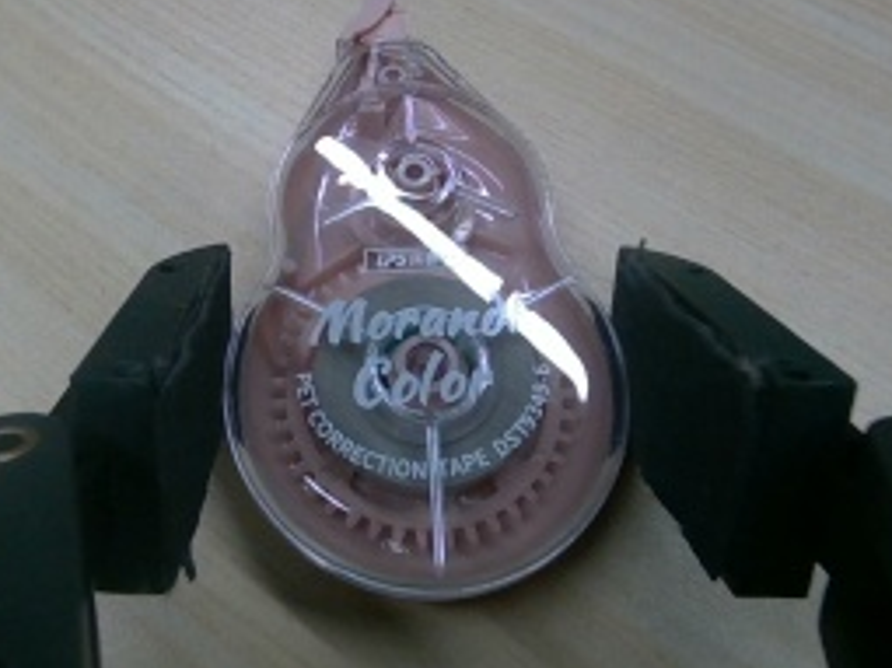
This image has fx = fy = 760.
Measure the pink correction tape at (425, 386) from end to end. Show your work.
Real size ≈ 6.0 cm
Opposite edges: (300, 130), (510, 584)
Size in pixels = sqrt((510 - 300)^2 + (584 - 130)^2) = 500 px
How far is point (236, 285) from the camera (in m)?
0.099
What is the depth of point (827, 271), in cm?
11.8
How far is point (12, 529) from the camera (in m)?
0.055
